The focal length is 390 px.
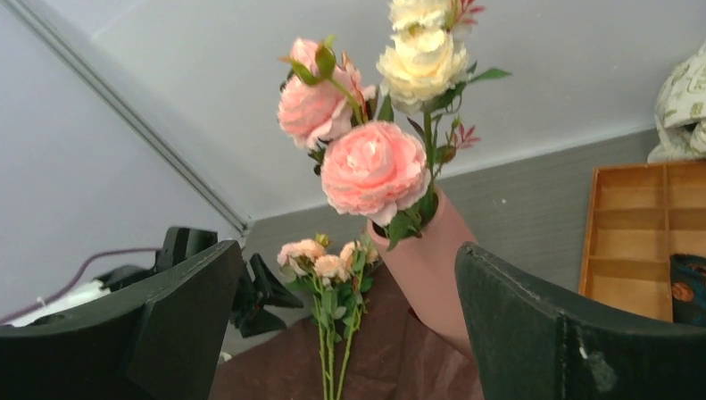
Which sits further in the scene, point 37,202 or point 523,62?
point 37,202

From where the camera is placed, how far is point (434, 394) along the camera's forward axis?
0.421 meters

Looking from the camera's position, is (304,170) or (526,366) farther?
(304,170)

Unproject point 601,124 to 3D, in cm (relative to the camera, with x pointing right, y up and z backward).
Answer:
(44.8, 13.6, -69.3)

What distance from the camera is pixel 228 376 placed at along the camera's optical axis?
72.0 cm

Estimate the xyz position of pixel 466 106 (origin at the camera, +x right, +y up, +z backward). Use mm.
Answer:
(217, 178, -739)

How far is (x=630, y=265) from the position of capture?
1.594ft

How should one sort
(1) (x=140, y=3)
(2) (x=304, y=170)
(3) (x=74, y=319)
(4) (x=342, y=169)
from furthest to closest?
(2) (x=304, y=170), (1) (x=140, y=3), (4) (x=342, y=169), (3) (x=74, y=319)

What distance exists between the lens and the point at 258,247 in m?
1.030

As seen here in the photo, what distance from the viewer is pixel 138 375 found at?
0.261 ft

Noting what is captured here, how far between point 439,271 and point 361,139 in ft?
0.597

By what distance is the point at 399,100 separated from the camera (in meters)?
0.306

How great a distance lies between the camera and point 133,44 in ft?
2.735

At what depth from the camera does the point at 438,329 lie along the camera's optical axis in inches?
17.77

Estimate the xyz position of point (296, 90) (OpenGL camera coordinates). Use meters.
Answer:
(-0.040, 0.077, -0.273)

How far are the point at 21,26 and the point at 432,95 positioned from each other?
3.169 ft

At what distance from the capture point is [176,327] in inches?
3.78

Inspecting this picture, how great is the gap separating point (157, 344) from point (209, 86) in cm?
86.9

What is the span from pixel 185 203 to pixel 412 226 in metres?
0.873

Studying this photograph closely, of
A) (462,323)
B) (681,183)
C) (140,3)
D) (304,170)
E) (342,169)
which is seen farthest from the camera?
(304,170)

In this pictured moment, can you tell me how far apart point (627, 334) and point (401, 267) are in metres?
0.341

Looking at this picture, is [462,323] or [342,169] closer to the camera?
[342,169]

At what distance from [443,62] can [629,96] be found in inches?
21.28
